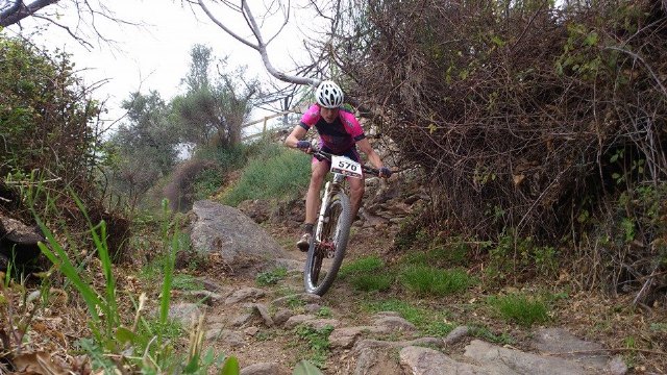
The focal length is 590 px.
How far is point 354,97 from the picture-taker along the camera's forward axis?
268 inches

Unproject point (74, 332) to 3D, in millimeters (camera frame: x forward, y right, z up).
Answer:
(2268, -989, -555)

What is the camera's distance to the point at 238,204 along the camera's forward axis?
14898 mm

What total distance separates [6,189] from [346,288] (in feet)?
9.91

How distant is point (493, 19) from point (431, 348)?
128 inches

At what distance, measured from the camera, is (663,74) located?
3922 mm

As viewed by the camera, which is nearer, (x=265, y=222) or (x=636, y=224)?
(x=636, y=224)

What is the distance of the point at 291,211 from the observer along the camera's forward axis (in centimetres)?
1201

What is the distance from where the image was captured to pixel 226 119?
21.1 m

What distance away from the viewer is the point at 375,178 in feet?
33.2

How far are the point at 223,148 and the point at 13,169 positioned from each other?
53.2 feet

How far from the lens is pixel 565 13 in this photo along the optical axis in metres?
4.72

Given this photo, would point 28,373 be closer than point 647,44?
Yes

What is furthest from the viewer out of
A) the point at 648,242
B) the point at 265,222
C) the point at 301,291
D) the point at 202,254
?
the point at 265,222

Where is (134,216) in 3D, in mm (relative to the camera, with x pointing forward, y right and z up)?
(5668, -1896, -274)

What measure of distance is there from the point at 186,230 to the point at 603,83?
5.93m

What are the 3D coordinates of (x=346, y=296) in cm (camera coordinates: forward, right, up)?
(539, 12, -99)

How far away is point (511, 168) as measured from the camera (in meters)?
5.08

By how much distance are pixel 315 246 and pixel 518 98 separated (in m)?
2.25

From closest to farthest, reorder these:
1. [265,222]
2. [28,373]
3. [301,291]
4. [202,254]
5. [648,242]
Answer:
[28,373]
[648,242]
[301,291]
[202,254]
[265,222]

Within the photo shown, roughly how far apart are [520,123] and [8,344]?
13.9ft

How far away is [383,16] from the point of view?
6.25 metres
